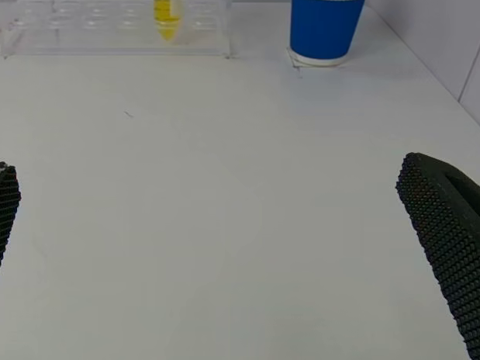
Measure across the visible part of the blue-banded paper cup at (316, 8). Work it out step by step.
Real size ≈ 6.3 cm
Edge pixels: (291, 7), (360, 10)
Size in pixels = √((360 − 291)² + (10 − 7)²) = 69 px
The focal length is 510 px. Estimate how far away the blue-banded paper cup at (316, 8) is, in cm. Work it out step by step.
Depth = focal length × real size ÷ size in pixels = 510 × 6.3 ÷ 69 = 46.6 cm
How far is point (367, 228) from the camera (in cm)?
31.9
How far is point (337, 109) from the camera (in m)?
0.44
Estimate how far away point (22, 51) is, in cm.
52.9
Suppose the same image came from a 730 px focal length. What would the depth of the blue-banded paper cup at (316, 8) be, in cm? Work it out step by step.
Depth = focal length × real size ÷ size in pixels = 730 × 6.3 ÷ 69 = 66.7 cm
